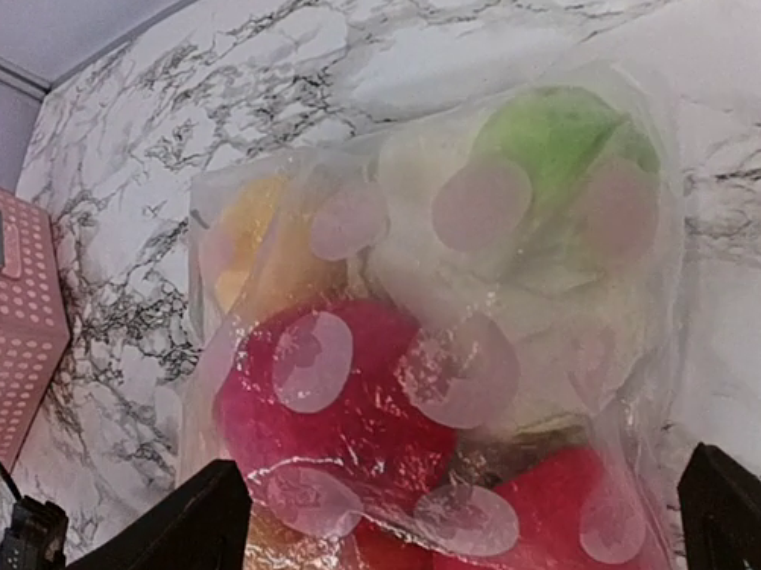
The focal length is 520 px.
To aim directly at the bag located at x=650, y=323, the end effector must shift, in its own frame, down.
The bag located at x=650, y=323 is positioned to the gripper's right.
